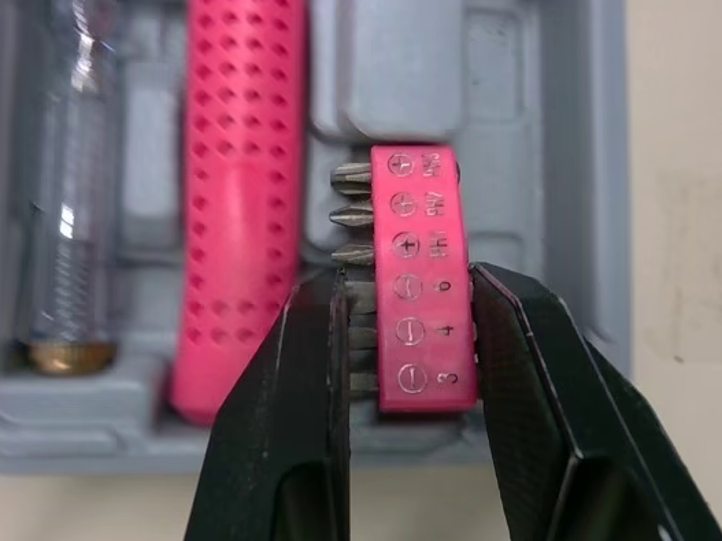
Which object lies further away from the lens, the pink bit holder at pixel (418,206) or pixel (539,514)? The pink bit holder at pixel (418,206)
From where the camera stands, is pixel (441,378) or pixel (545,128) closer? Pixel (441,378)
How far into the scene is pixel (58,81), counting from the camera? About 10.0 cm
Work out how far pixel (156,458) is from the camera's viewpoint. About 9.5 cm
Tell me the distance between the camera and pixel (551,248). About 11.0 cm
